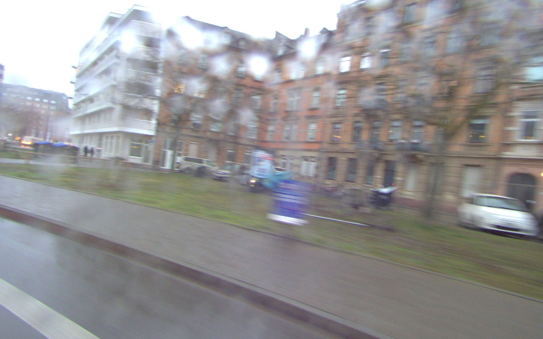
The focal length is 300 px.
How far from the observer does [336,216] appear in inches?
422

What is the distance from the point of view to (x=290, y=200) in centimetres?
624

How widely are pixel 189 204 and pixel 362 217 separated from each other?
6023 mm

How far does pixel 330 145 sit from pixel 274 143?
29.2 feet

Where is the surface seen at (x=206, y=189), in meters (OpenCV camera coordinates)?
(-3.36, 1.02, 15.78)

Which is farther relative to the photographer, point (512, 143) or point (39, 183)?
point (512, 143)

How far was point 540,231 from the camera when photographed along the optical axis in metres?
11.6

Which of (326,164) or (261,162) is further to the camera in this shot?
(326,164)

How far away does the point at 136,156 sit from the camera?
38.3 meters

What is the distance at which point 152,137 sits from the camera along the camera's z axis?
3819 cm

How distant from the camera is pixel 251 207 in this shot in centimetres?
1075

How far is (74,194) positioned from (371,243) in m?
8.89

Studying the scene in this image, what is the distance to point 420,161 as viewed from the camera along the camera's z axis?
2488cm

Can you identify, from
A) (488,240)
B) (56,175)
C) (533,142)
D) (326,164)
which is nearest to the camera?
(488,240)

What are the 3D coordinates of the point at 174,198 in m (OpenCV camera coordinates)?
(-3.42, 1.01, 10.69)

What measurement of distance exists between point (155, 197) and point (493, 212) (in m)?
11.9

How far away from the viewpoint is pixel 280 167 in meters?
33.1

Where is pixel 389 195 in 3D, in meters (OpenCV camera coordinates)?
(6.63, 1.40, 16.73)

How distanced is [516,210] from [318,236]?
8576 mm

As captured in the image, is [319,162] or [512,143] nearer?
[512,143]

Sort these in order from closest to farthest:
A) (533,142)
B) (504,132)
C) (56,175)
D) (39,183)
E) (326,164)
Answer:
(39,183) → (56,175) → (533,142) → (504,132) → (326,164)

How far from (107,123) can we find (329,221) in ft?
136

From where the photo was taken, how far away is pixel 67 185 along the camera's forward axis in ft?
37.3
